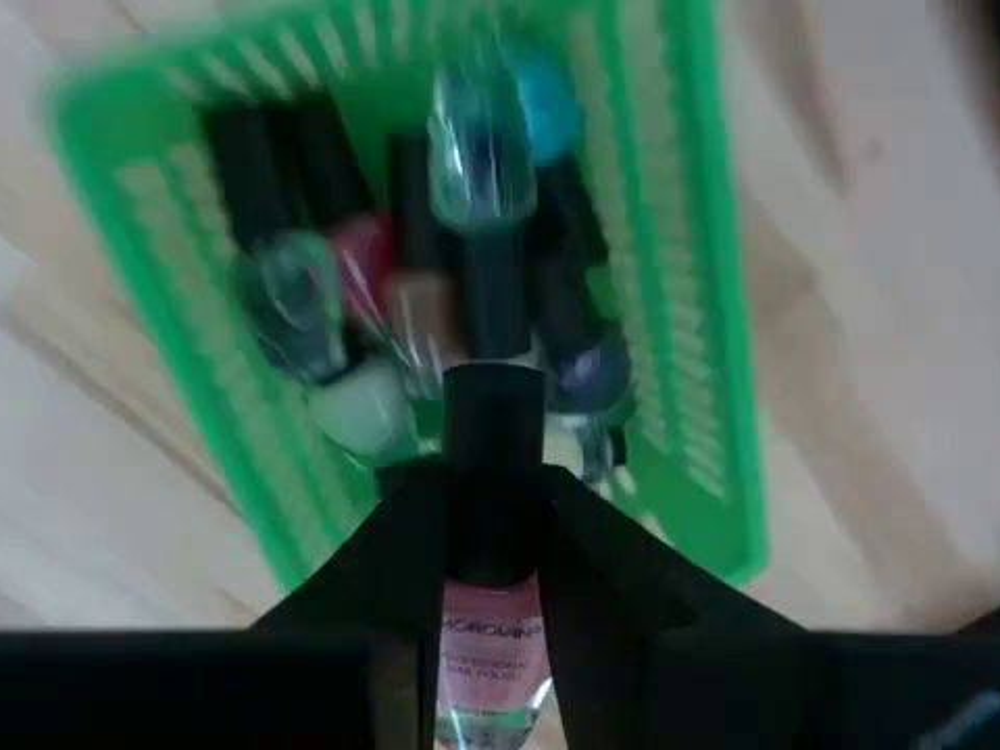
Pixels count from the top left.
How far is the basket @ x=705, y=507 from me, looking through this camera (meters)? Roughly 0.182 m.
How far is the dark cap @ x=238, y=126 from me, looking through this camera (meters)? Roughly 0.126 m.
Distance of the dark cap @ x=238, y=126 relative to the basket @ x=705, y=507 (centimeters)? Roughly 14.9 cm.
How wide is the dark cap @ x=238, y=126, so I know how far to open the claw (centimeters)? Roughly 1.2 cm.
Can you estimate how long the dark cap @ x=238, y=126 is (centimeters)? Roughly 2.5 cm.
